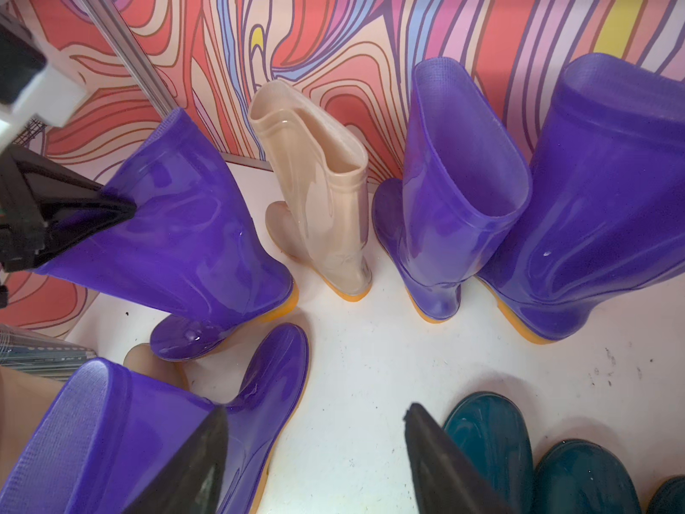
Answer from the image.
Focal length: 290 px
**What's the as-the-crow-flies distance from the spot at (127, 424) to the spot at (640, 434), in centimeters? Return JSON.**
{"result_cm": 48.9}

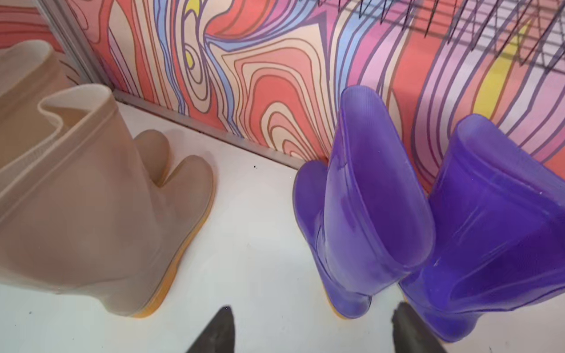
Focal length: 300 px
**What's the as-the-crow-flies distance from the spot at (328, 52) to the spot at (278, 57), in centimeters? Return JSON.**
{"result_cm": 8.5}

